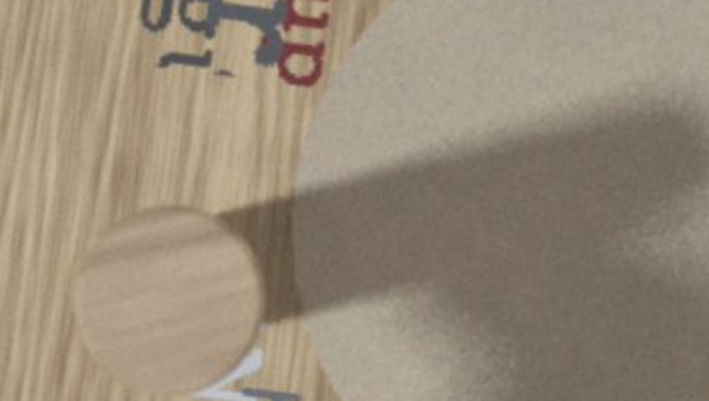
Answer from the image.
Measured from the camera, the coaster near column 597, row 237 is 21 cm away.
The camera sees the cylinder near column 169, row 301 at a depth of 13 cm.
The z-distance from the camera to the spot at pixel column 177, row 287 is 13 cm.
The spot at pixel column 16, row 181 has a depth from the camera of 21 cm.
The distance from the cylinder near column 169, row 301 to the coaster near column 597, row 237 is 10 cm.
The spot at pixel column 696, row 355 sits 22 cm from the camera.
